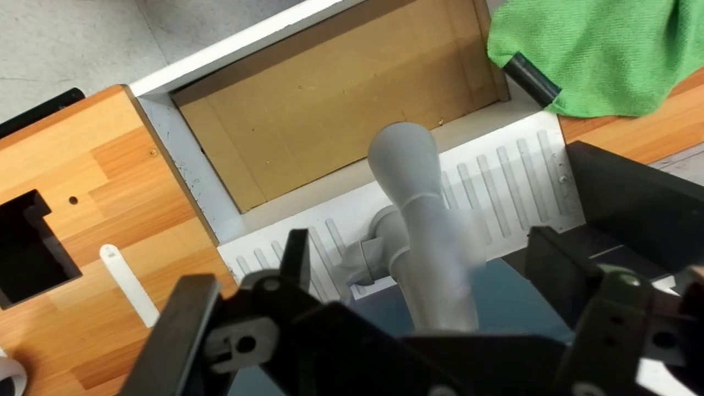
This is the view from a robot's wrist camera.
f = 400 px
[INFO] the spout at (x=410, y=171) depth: 193 mm
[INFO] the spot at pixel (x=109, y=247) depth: 393 mm
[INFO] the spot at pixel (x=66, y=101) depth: 403 mm
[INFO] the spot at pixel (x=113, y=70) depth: 901 mm
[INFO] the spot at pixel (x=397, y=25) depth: 414 mm
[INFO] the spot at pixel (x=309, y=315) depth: 92 mm
